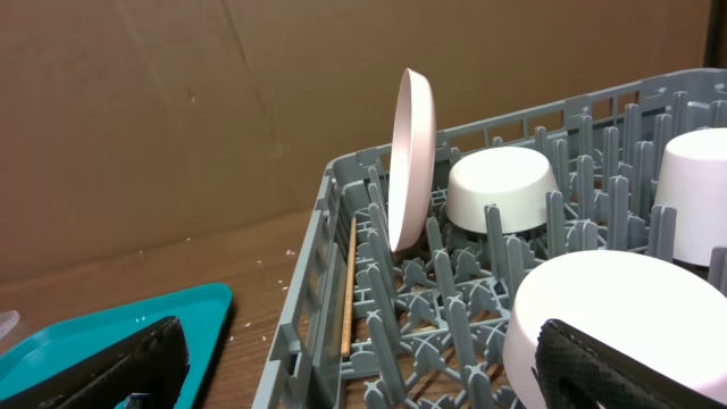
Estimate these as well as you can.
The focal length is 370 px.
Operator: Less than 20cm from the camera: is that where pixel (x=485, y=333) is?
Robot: no
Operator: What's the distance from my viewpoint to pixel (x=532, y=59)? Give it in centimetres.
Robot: 55.5cm
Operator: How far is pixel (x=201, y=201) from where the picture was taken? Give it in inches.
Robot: 25.4in
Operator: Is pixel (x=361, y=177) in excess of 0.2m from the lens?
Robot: yes
